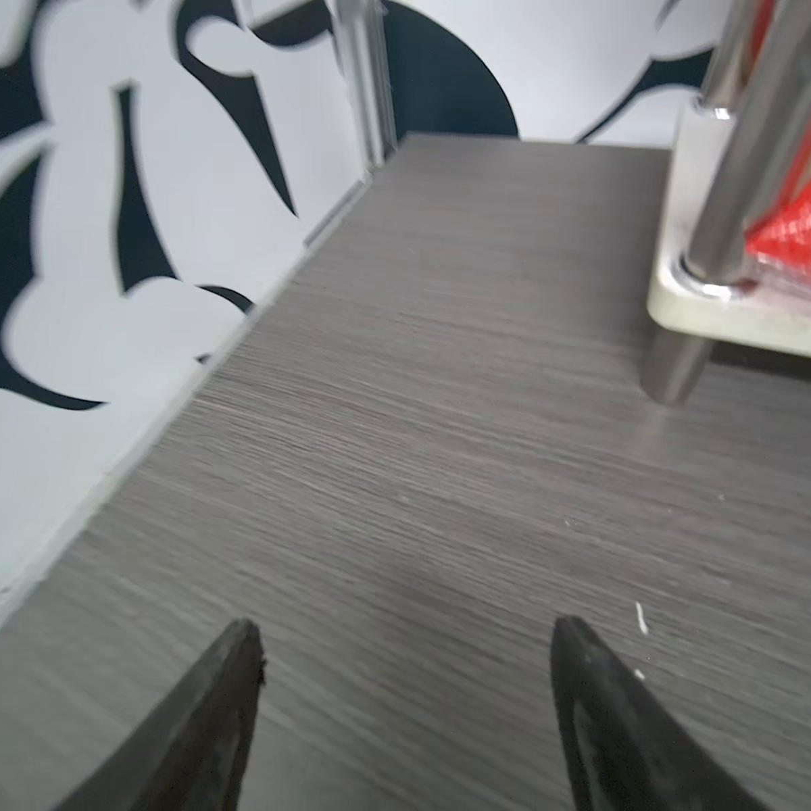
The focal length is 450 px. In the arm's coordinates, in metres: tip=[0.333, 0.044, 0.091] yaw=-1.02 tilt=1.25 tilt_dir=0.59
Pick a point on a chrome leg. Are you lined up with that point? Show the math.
Chrome leg: pixel (680, 353)
Spot straight below the gripper: (420, 725)
Gap right in the image ≈ 0.120 m
Gap up in the image ≈ 0.119 m
Image right, in the arm's axes = (cos(yaw), sin(yaw)) = (cos(-1.02), sin(-1.02)) = (0.523, -0.852)
Image up, in the arm's axes = (-sin(yaw), cos(yaw)) = (0.852, 0.523)
Move = gap right · image right + gap up · image up = 0.120 · (0.523, -0.852) + 0.119 · (0.852, 0.523) = (0.164, -0.040) m
Goal = tip + move = (0.333, 0.044) + (0.164, -0.040) = (0.497, 0.004) m
Distance to move = √(0.164² + (-0.040)²) = 0.169 m
Lined up (within 0.02 m)? 0.169 ≥ 0.02, so no
